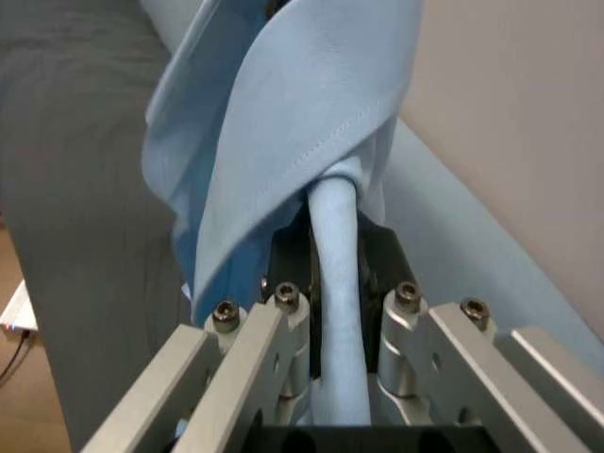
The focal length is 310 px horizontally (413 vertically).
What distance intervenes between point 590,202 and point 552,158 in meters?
0.078

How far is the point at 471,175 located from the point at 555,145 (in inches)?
5.61

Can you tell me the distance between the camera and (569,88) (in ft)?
1.594

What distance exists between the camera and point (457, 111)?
2.033 feet

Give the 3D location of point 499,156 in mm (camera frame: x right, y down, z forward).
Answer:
(387, -105, 586)

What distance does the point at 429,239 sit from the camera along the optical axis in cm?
61.8

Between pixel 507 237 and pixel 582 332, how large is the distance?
17.6 cm

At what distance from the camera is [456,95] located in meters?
0.612

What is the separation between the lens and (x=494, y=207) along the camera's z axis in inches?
24.39

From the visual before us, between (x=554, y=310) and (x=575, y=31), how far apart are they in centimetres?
36.6

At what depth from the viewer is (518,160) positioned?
0.566 meters

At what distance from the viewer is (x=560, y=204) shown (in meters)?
0.538

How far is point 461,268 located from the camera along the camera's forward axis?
0.589 meters

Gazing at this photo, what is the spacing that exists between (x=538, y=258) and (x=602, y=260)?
89 mm

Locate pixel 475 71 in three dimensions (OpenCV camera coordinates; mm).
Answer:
(333, -224, 575)

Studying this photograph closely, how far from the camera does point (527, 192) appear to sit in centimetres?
57.1

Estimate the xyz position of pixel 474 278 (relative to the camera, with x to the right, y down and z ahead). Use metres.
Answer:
(0.332, 0.071, 0.578)

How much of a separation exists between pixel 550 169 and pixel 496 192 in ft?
0.302
